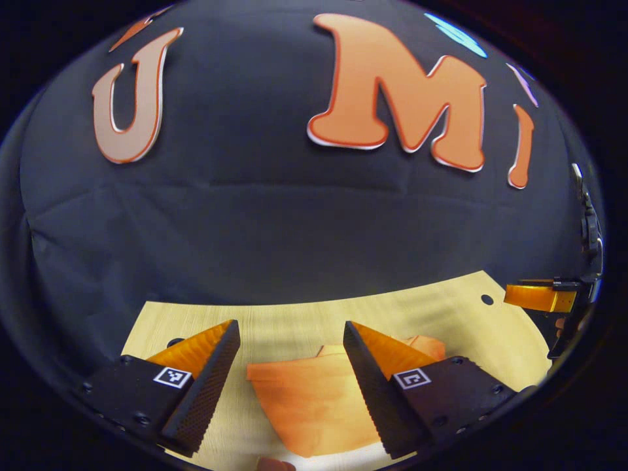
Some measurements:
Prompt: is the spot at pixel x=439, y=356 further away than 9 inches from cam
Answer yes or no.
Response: Yes

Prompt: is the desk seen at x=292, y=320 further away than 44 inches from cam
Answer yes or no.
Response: No

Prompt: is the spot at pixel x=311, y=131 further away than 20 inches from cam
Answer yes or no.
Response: No

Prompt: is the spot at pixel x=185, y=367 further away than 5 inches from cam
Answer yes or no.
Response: No

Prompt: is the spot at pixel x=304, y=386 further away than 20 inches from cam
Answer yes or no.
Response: No

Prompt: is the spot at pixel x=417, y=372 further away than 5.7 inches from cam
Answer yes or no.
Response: No

